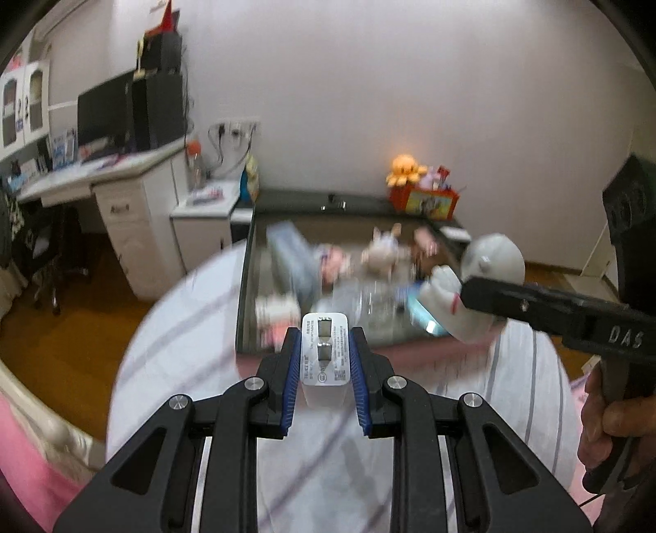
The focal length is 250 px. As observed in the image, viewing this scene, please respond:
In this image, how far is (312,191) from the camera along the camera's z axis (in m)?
1.34

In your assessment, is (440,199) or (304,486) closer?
(304,486)

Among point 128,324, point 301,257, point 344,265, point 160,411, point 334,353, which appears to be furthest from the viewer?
point 128,324

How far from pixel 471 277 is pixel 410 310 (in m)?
0.14

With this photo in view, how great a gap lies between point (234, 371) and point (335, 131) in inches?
48.84

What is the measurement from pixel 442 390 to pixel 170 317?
0.30m

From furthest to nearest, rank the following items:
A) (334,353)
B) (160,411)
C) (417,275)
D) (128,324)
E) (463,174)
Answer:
1. (463,174)
2. (128,324)
3. (417,275)
4. (334,353)
5. (160,411)

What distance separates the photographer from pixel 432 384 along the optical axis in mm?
218

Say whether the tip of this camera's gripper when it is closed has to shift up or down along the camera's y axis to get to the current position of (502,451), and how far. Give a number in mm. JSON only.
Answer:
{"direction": "down", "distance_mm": 17}

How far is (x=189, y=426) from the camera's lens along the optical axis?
0.06m

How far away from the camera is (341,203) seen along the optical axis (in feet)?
3.86

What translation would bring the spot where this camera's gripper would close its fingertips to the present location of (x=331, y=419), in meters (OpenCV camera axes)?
(0.008, 0.093, 0.057)

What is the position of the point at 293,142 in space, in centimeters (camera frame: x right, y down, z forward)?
(-14.7, -65.5, 118.2)

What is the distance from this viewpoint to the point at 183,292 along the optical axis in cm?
28.1

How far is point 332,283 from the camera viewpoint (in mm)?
298

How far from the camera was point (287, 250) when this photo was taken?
0.869 feet

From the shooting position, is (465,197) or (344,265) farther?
(465,197)

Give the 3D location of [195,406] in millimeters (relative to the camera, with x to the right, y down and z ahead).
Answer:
(-43, 47, 69)

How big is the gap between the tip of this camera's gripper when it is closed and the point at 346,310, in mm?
97

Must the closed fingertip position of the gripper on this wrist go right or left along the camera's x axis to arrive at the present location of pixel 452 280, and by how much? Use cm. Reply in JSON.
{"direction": "right", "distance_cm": 8.0}

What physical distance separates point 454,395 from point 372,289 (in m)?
0.17

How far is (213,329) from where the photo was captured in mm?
248

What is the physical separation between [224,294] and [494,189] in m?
1.72

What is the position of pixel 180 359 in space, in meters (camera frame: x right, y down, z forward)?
(-0.141, 0.089, 0.212)

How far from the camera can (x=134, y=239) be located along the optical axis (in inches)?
35.01

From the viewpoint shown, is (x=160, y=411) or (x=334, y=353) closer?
(x=160, y=411)

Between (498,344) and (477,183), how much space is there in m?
1.44
